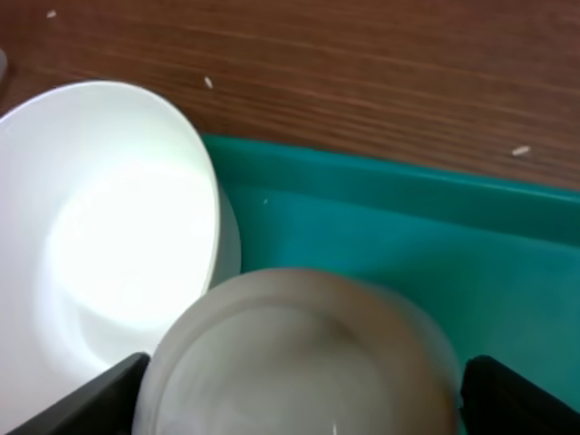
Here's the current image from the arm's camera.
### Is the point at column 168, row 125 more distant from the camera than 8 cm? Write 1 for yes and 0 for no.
1

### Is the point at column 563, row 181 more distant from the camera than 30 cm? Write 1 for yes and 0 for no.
0

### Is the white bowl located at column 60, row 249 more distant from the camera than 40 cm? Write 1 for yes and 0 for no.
0

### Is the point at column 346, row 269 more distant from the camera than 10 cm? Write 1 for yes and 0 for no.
1

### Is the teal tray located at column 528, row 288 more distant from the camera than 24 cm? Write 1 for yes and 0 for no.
0

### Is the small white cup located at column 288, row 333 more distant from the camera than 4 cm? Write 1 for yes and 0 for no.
1

